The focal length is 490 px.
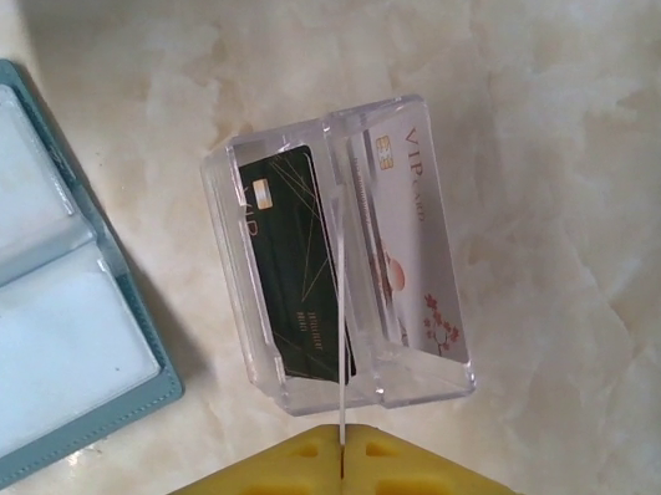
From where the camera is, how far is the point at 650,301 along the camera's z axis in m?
0.235

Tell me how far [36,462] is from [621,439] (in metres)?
0.271

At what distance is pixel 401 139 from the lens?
16.5 cm

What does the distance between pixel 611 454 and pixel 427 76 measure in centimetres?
20.7

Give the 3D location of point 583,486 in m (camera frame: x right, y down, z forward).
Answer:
(0.128, 0.122, 0.239)

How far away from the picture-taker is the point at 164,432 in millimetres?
221

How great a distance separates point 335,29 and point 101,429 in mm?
196

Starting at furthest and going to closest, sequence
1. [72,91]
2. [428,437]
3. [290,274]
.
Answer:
[428,437]
[72,91]
[290,274]

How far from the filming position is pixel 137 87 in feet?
0.692

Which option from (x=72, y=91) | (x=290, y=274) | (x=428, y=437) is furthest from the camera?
(x=428, y=437)

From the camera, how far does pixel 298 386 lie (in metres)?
0.219

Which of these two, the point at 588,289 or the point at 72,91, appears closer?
the point at 72,91

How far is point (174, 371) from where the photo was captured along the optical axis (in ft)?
0.665

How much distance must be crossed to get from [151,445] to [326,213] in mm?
140

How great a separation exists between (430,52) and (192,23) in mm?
103

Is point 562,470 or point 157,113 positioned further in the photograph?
point 562,470

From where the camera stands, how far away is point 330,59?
0.708 feet

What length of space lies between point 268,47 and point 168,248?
0.097m

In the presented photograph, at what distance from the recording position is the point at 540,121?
8.84 inches

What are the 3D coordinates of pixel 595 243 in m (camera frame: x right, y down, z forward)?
(0.127, -0.002, 0.230)

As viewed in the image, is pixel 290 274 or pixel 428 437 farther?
pixel 428 437

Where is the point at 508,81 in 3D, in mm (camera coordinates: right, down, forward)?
(81, -75, 222)

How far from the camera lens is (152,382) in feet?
0.661
